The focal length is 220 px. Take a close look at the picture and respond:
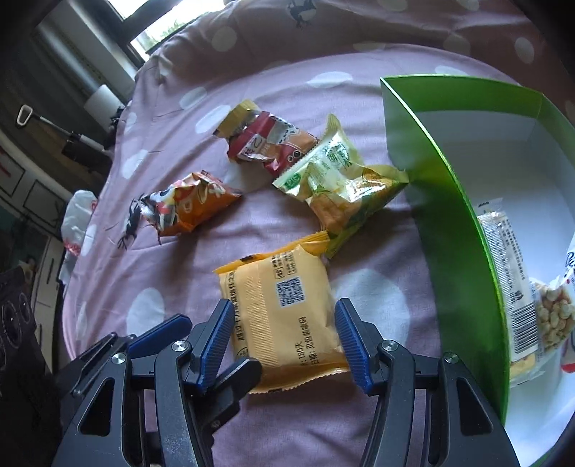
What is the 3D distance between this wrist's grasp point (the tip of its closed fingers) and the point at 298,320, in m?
0.02

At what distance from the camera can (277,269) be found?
122 millimetres

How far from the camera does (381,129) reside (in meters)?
0.18

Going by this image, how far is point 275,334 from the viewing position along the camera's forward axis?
10.7 cm

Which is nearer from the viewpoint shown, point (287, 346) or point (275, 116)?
point (287, 346)

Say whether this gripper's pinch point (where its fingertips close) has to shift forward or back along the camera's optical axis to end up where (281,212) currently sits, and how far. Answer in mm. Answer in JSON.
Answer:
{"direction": "forward", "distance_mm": 48}

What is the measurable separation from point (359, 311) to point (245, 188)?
5.90 inches

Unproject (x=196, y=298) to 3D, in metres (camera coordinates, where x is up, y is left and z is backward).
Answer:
(-0.044, 0.074, -0.170)

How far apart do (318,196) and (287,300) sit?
6.8cm

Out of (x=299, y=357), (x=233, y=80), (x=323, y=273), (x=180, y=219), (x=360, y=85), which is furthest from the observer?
(x=233, y=80)

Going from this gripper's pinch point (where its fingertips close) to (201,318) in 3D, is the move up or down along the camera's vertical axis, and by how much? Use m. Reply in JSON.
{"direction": "down", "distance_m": 0.021}

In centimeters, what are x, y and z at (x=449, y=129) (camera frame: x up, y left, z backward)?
(9.8, -13.8, -13.1)

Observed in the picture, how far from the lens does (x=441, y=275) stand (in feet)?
0.32

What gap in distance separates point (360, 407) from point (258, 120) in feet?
0.81

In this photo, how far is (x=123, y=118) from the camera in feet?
1.38

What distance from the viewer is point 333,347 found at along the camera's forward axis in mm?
99

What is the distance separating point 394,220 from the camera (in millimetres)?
140

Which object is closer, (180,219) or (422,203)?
(422,203)

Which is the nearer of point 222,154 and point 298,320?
point 298,320

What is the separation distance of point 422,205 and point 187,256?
196mm

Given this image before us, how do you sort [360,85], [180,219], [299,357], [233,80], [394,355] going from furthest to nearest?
[233,80] → [360,85] → [180,219] → [299,357] → [394,355]

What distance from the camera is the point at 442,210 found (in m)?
0.08

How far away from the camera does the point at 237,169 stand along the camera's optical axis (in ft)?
0.73

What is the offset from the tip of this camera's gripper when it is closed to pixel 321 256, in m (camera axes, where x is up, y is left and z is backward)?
(0.030, -0.020, -0.003)

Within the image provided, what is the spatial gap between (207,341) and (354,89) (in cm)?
29.4

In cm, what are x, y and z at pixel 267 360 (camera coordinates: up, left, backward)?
(-5.9, 1.0, -10.3)

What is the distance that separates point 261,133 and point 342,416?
0.23 meters
